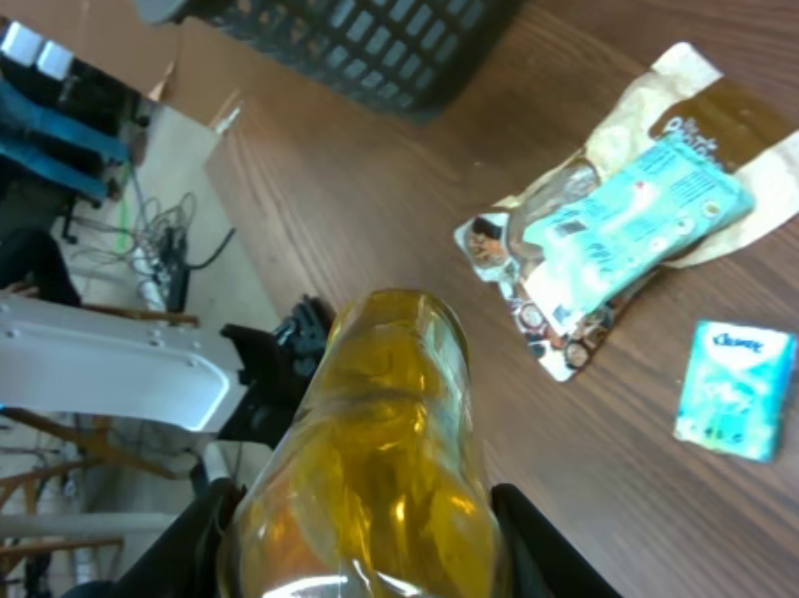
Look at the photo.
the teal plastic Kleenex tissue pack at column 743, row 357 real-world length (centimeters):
7.5
